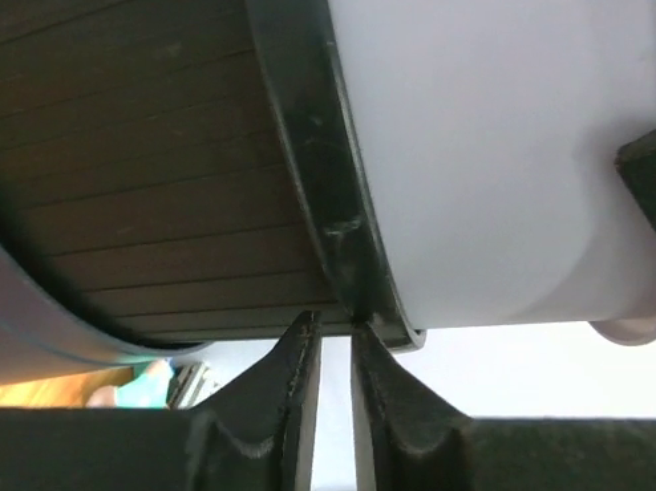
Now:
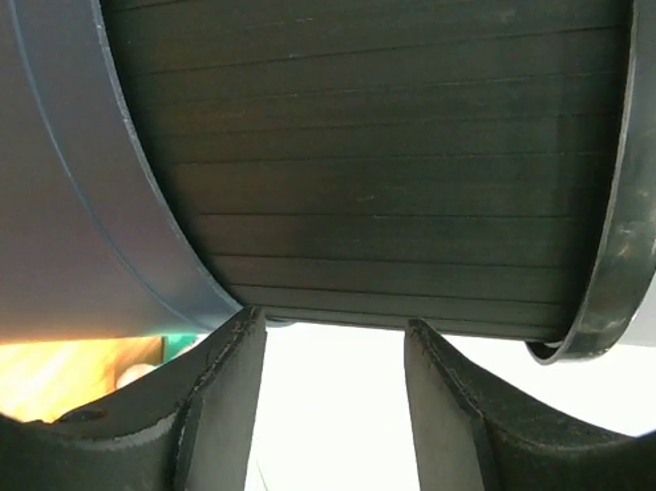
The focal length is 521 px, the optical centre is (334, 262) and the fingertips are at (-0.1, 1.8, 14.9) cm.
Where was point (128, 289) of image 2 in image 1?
[16, 343]
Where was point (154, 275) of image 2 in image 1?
[28, 326]
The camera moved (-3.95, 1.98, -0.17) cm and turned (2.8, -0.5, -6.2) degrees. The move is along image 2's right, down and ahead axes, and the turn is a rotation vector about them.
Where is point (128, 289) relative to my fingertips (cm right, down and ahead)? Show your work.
Same point in image 1: (16, 343)
Lens distortion: small
With the camera's turn undone = (16, 343) rotated by (-2.8, 0.5, 6.2) degrees = (12, 334)
Shift in x = 12 − 128 = -116 px
Pixels from centre = 12 − 334 = -322 px
Depth = (focal length × move right − pixels from centre × move ahead) / shift = (521 × (-3.95) − (-322) × (-0.17)) / (-116) = (-2057.95 − 54.74) / (-116) = -2112.69 / (-116) = 18.2 cm
Right of the camera = (x − centre x) × depth / focal length = (128 − 334) × 18.2 / 521 = -7.2 cm
Down from the camera = (y − centre y) × depth / focal length = (289 − 262) × 18.2 / 521 = 0.9 cm
Offset = (right, down, depth) − fingertips = (-7.2, 0.9, 18.2) − (-0.1, 1.8, 14.9) = (-7.1, -0.9, 3.3) cm
Would the fingertips close on that exact spot? no
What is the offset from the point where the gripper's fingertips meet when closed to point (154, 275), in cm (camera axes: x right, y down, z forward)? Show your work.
Same point in image 1: (28, 326)
Lens distortion: small
With the camera's turn undone = (28, 326) rotated by (-2.8, 0.5, 6.2) degrees = (26, 318)
Shift in x = 26 − 154 = -128 px
Pixels from centre = 26 − 334 = -308 px
Depth = (focal length × move right − pixels from centre × move ahead) / shift = (521 × (-3.95) − (-308) × (-0.17)) / (-128) = (-2057.95 − 52.36) / (-128) = -2110.31 / (-128) = 16.5 cm
Right of the camera = (x − centre x) × depth / focal length = (154 − 334) × 16.5 / 521 = -5.7 cm
Down from the camera = (y − centre y) × depth / focal length = (275 − 262) × 16.5 / 521 = 0.4 cm
Offset = (right, down, depth) − fingertips = (-5.7, 0.4, 16.5) − (-0.1, 1.8, 14.9) = (-5.6, -1.4, 1.6) cm
Would the fingertips close on that exact spot? no
